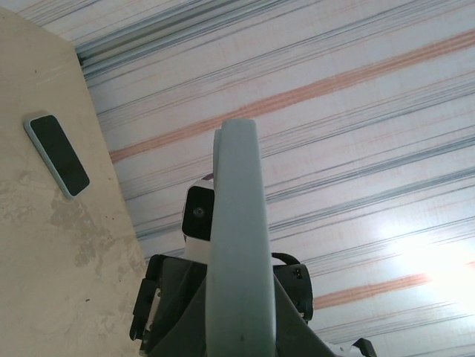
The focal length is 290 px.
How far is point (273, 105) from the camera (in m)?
0.71
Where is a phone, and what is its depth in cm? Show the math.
Location: (45, 132)
Edge pixels: (37, 118), (81, 191)
Size in the image = √((81 - 37)² + (191 - 118)²) = 85 px
Real size ≈ 14.7 cm
Distance = focal length × real size / size in the image = 290 × 14.7 / 85 = 50.2 cm
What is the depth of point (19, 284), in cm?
38.7
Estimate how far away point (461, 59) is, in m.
0.66
